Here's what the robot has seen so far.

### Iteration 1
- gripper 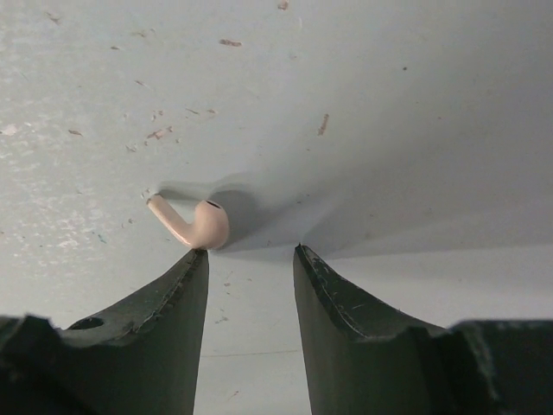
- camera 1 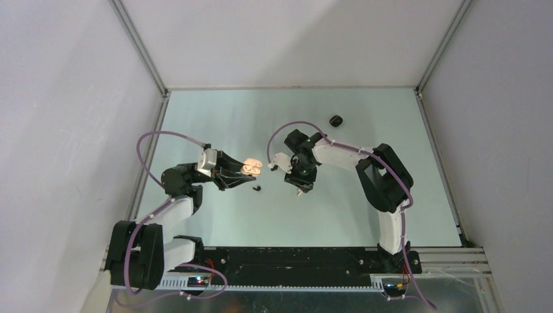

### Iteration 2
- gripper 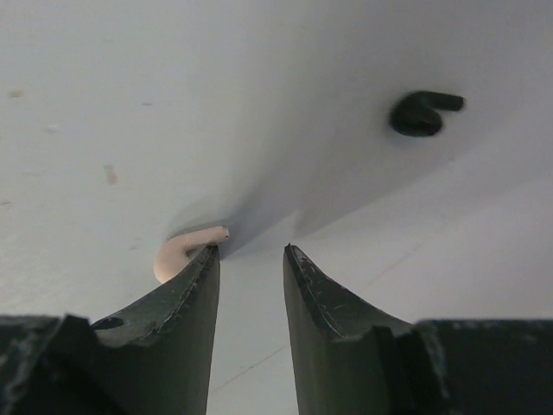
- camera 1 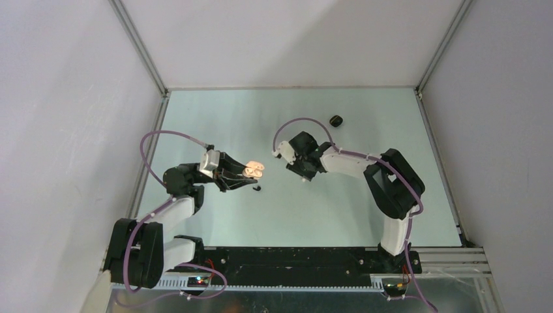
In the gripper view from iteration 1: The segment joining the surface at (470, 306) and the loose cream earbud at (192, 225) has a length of 12.4 cm.
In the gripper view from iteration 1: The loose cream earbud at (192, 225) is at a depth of 14.3 cm.
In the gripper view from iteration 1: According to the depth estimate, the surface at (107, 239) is 15.2 cm from the camera.
